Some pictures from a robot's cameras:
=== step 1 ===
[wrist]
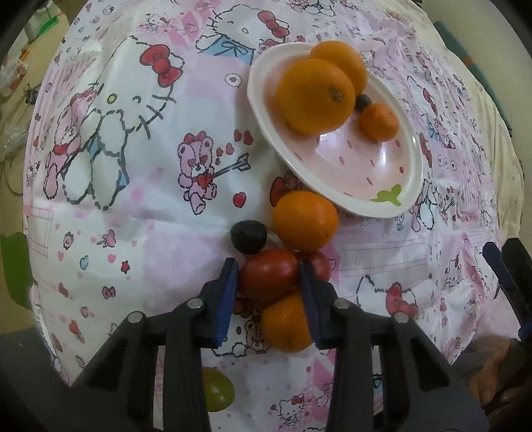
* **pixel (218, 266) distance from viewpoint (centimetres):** 12.0
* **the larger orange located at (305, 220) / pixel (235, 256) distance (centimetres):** 4.9
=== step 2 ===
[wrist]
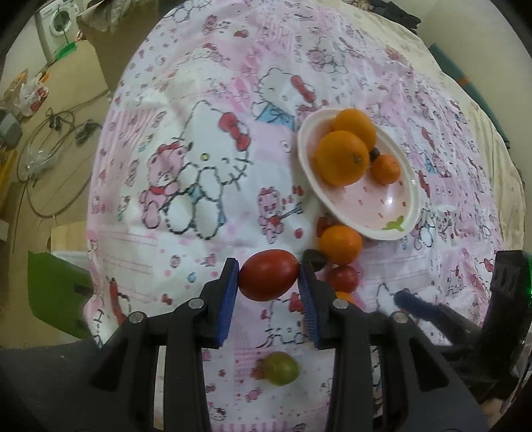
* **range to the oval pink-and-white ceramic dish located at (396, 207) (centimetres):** 24.6
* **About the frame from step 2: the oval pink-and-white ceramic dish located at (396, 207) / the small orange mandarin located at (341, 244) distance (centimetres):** 13.6
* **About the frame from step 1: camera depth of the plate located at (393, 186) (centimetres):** 17.3
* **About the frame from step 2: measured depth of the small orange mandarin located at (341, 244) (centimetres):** 18.0
